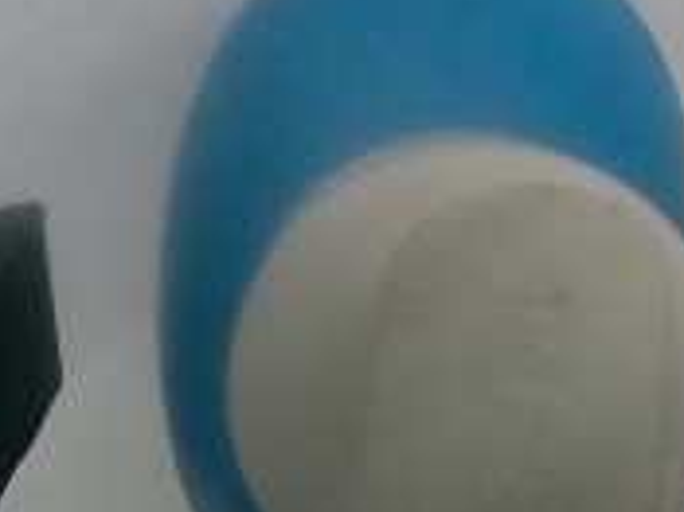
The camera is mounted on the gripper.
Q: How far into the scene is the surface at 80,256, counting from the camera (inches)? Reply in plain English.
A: Somewhere near 9.6 in.
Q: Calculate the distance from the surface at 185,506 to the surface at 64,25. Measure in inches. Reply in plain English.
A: I get 5.8 in.
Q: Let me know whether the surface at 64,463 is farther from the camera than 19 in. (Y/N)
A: N
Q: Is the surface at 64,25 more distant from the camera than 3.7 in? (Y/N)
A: Y
